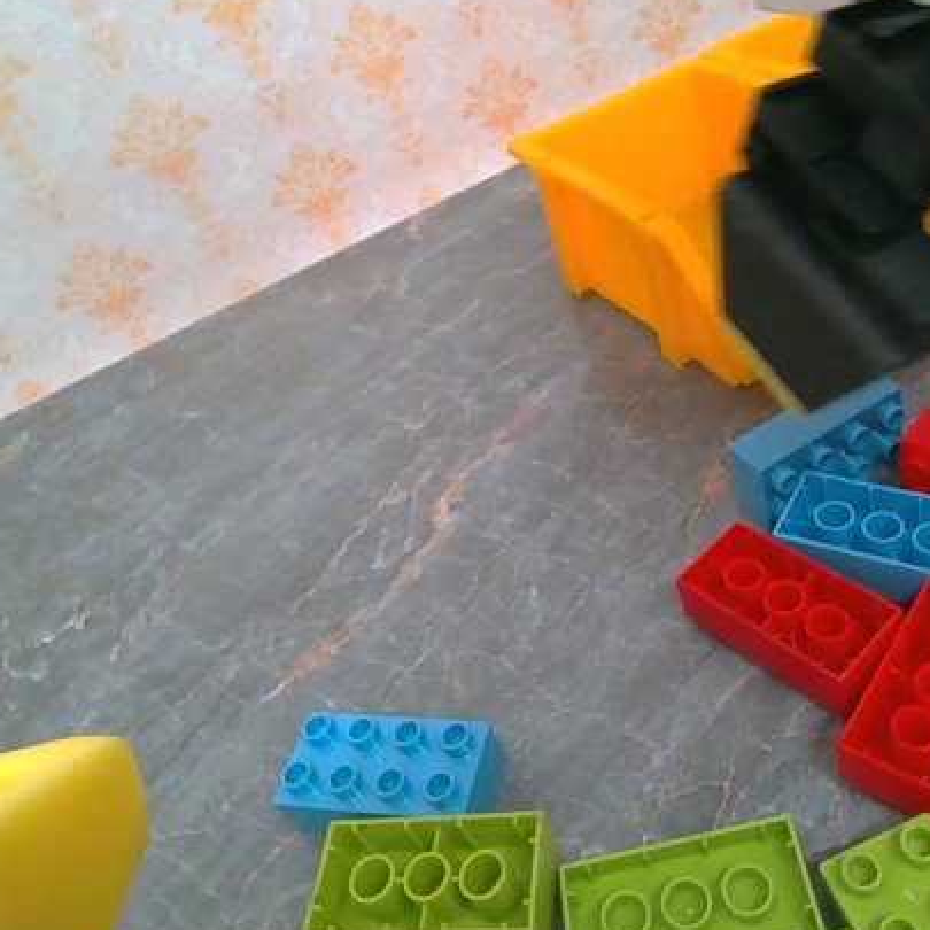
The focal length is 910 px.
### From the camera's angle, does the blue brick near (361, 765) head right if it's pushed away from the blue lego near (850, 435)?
no

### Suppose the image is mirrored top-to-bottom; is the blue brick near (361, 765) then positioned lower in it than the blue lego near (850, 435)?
no

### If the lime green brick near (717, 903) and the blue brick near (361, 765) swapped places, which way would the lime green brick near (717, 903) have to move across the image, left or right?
left

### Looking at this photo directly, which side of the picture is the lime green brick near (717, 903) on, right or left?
right

